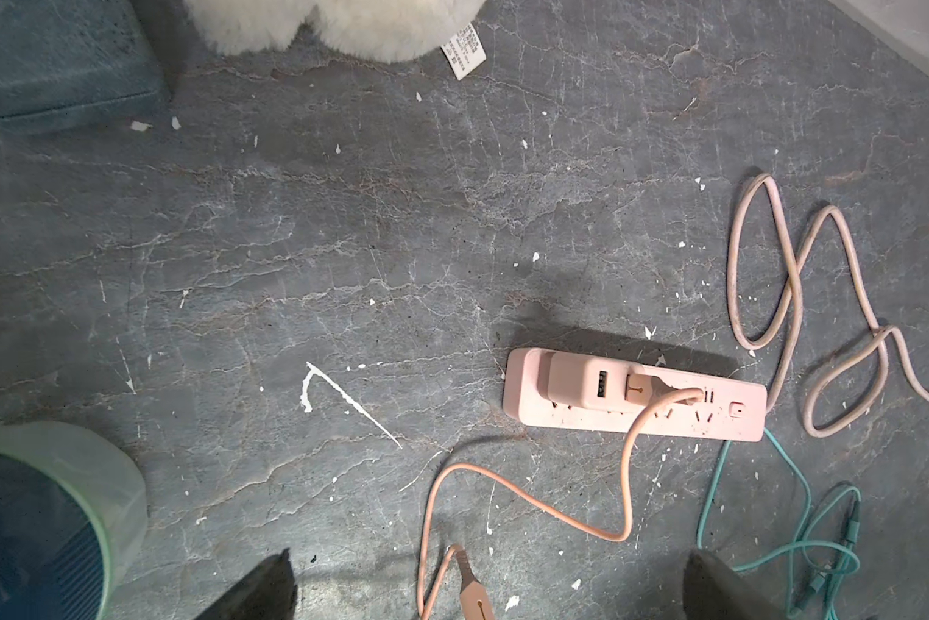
- Sweeping across the image from its left edge, which of the pink power strip or the white plush toy would the gripper draw level with first?
- the white plush toy
- Which side of the white plush toy is the pink power strip on, right or left?
- right
- To crop the white plush toy out of the photo while keeping the pink power strip, which edge should you trim from: bottom or top?
- top
